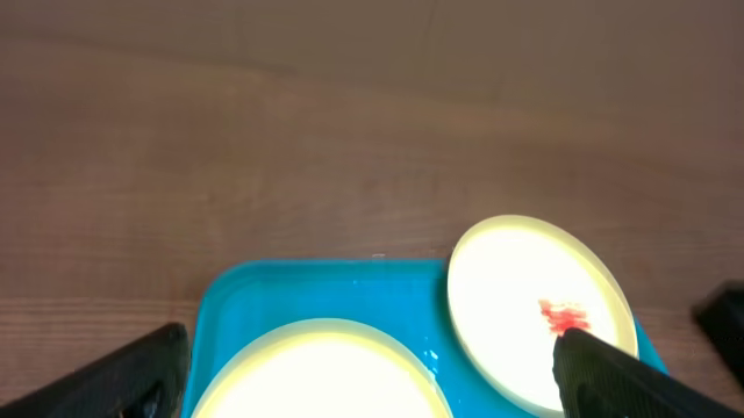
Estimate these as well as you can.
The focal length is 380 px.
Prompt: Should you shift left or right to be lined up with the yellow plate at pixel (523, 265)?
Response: right

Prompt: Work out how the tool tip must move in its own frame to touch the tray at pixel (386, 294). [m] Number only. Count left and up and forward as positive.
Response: -0.012, -0.155, 0.214

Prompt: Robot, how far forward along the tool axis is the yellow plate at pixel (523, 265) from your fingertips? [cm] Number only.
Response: 25.5

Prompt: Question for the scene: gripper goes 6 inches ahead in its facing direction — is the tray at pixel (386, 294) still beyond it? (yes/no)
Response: yes

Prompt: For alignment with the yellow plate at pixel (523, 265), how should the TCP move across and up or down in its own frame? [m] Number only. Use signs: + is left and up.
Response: -0.155, -0.151

